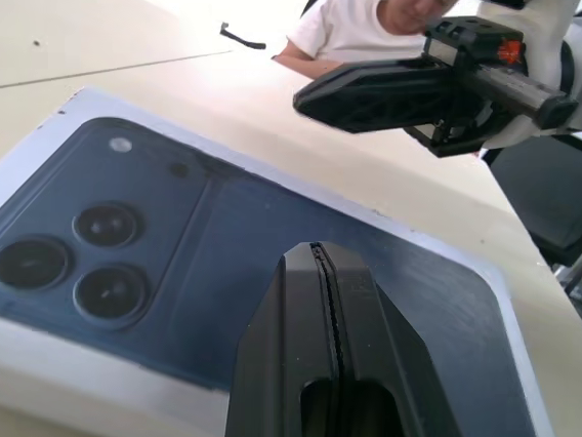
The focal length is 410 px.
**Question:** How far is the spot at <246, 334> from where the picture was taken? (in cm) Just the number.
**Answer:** 6.8

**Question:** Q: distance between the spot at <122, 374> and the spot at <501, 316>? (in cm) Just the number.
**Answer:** 15.4

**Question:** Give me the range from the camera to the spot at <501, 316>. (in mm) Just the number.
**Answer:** 175

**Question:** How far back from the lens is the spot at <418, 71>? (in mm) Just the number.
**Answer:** 180

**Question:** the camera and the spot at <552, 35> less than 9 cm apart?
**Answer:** Nope

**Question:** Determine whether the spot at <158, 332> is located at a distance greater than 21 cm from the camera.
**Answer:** Nope

